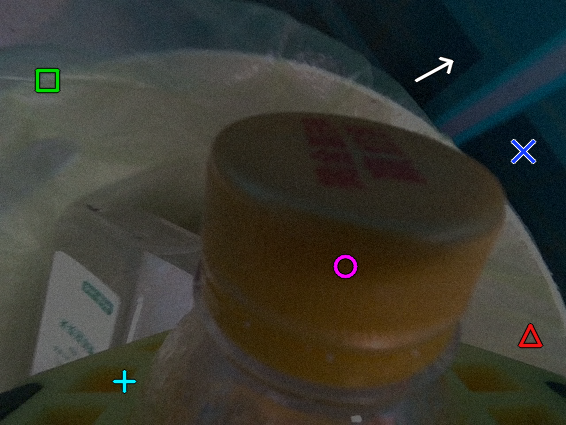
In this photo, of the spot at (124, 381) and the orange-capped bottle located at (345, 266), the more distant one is the spot at (124, 381).
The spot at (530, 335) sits 6 in from the camera.
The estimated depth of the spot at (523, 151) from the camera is 6 in.
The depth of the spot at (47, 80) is 4 in.
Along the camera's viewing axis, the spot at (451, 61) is 6 in out.
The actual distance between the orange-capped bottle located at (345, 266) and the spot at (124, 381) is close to 2 in.
